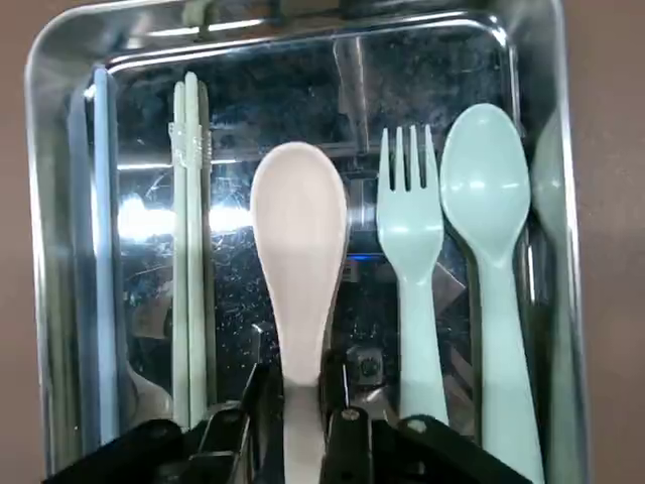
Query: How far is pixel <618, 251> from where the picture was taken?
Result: 5.8 inches
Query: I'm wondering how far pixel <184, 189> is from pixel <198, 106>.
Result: 1.4 inches
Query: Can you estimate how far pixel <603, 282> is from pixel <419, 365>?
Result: 3.0 inches
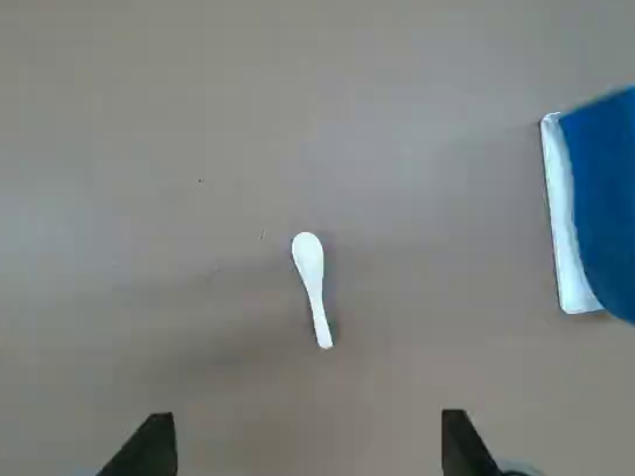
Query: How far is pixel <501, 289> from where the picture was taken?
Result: 21.1 inches
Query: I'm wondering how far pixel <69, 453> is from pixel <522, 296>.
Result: 24.4 inches
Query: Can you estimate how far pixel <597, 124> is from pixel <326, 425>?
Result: 18.2 inches
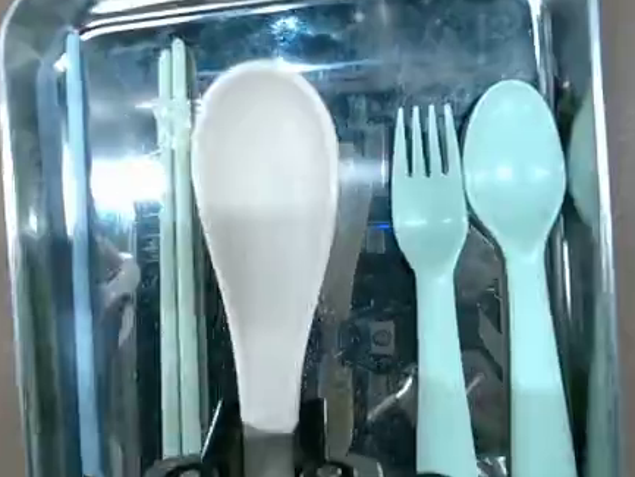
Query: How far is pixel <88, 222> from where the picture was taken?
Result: 8.7 inches
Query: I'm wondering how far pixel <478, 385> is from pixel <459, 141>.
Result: 3.3 inches
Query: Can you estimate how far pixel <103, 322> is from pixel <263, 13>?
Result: 5.2 inches
